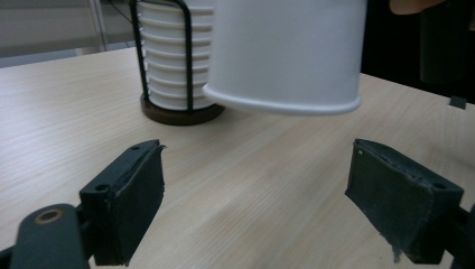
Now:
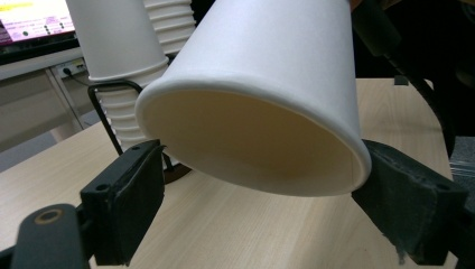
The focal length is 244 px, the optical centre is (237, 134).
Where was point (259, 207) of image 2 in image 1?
[273, 178]
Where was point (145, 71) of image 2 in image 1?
out of view
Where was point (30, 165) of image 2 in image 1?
[50, 67]
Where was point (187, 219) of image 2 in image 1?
[195, 165]
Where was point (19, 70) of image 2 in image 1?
out of view
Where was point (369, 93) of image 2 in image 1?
[417, 104]
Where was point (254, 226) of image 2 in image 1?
[264, 195]
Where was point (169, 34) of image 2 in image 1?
out of view
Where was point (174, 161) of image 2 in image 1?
[196, 105]
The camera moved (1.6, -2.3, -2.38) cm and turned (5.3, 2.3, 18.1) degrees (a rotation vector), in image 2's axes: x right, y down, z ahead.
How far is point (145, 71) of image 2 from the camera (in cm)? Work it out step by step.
Match in image 1: out of view, so can't triangulate
Estimated depth ~ 24.5 cm
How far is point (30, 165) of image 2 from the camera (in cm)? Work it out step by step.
Match in image 1: (50, 67)
Lens distortion: small
Corrected for the turn = (50, 67) rotated by (-5.3, -2.3, -18.1) degrees = (28, 152)
Shift in y = 152 - 165 = -13 px
Pixels from centre = 152 - 134 = 18 px
Depth = (focal length * move down - pixels from centre * move ahead) / shift = (244 * (-2.3) - 18 * (-2.38)) / (-13) = (-561.2 - (-42.84)) / (-13) = -518.36 / (-13) = 39.9 cm
